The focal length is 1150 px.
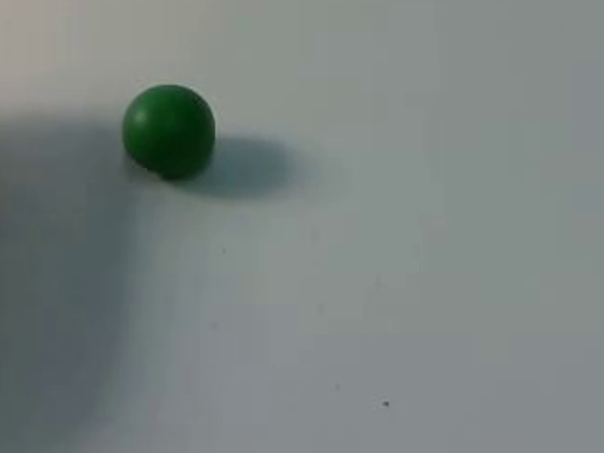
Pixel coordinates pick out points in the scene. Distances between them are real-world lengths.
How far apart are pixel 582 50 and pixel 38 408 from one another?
0.329 meters

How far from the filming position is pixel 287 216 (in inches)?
21.11

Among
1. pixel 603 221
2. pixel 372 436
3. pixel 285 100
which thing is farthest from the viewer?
pixel 285 100

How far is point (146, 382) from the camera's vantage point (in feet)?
1.569

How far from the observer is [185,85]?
0.604 meters

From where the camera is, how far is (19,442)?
1.518 feet

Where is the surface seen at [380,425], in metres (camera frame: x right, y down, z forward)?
(0.031, 0.079, 0.455)

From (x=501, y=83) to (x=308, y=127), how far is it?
0.332ft

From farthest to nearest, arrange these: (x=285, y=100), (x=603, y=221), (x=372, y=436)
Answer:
(x=285, y=100), (x=603, y=221), (x=372, y=436)

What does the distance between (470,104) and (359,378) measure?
6.89 inches

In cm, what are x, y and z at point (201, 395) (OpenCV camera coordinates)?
(-4.2, 7.0, 47.1)

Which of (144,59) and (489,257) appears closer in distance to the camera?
(489,257)

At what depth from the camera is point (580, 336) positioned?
0.477m

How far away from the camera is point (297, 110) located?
1.919ft

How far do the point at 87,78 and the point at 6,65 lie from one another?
1.90 inches

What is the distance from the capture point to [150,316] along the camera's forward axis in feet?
1.646

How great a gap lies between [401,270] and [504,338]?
0.187 feet

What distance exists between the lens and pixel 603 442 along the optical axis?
17.43 inches

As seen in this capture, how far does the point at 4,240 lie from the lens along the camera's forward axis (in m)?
0.538

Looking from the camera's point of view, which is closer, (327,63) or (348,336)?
(348,336)

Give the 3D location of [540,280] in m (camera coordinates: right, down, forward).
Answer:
(0.103, 0.023, 0.498)

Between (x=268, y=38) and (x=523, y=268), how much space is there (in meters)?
0.207

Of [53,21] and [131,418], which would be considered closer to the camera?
[131,418]
